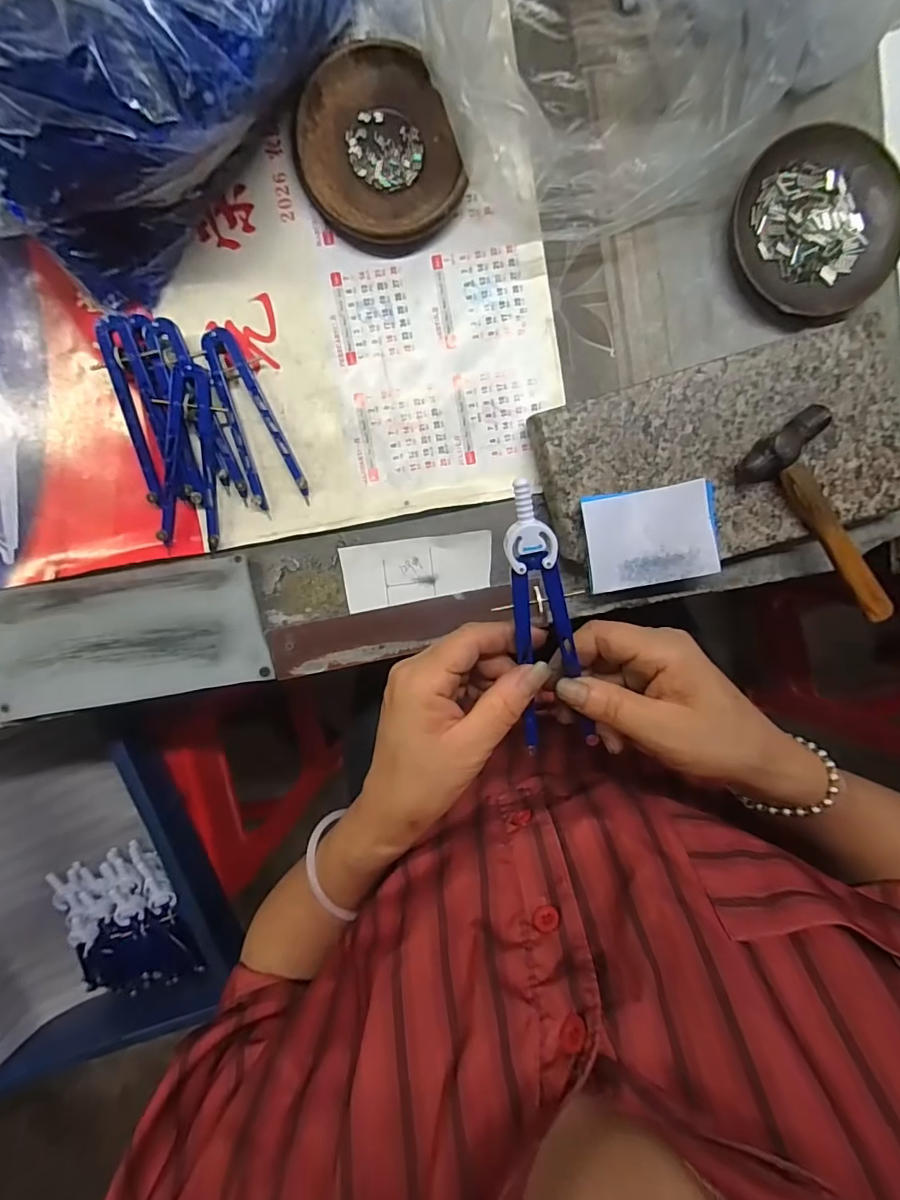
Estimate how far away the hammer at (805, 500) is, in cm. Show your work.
Edges: (808, 405), (879, 623)
Actual size across the line of sight ~ 15.5 cm
Size in the image = sqrt((879 - 808)**2 + (623 - 405)**2) = 229 px
Focal length ~ 490 px
Distance = focal length * actual size / size in the image = 490 * 15.5 / 229 = 33.2 cm
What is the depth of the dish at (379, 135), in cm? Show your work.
Edges: (379, 39), (379, 255)
Actual size across the line of sight ~ 14.2 cm
Size in the image = 255 - 39 = 216 px
Distance = focal length * actual size / size in the image = 490 * 14.2 / 216 = 32.2 cm
